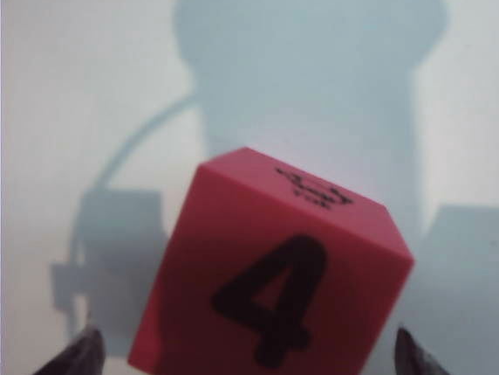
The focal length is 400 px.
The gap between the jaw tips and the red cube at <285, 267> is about 0.023 meters.
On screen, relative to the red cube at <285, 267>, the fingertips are lower.
